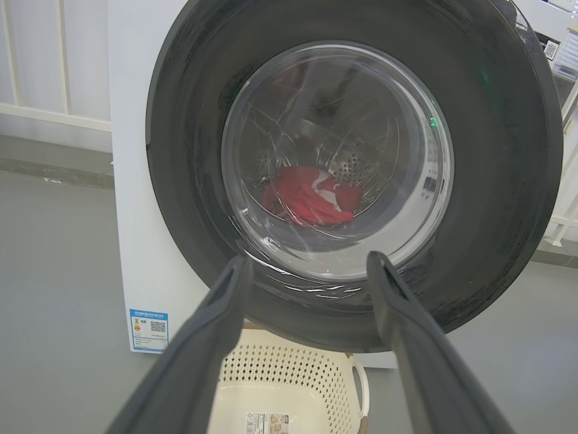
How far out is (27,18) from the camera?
963mm

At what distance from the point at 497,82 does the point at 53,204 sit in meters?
1.25

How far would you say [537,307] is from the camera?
93.1 cm

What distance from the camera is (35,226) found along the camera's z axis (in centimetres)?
90.8

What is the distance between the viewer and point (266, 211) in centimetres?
49.4

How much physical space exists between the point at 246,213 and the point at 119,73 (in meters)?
0.24

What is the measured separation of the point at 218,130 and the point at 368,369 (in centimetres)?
57.4

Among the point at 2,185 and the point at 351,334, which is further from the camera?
the point at 2,185

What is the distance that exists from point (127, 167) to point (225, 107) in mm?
162

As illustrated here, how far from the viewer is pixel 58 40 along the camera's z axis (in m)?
0.97

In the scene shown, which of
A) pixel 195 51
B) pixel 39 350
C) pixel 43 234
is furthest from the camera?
pixel 43 234

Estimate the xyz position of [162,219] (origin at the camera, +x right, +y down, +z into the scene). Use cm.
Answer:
(-18.5, 0.3, 45.0)

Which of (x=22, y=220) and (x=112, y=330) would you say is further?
(x=22, y=220)

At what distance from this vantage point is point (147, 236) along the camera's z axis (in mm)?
464

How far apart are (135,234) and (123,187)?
0.08m

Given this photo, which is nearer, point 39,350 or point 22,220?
point 39,350

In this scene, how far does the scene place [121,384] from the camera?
0.54m

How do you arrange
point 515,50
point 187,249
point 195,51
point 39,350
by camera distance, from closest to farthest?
point 515,50
point 195,51
point 187,249
point 39,350

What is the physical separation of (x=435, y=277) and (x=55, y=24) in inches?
52.49

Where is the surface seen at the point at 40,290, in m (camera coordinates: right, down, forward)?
(-0.563, 0.166, 0.704)

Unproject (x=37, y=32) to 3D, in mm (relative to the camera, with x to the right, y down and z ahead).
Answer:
(-831, -607, 979)

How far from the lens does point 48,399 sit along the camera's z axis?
499 millimetres

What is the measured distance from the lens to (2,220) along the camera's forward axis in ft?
2.95
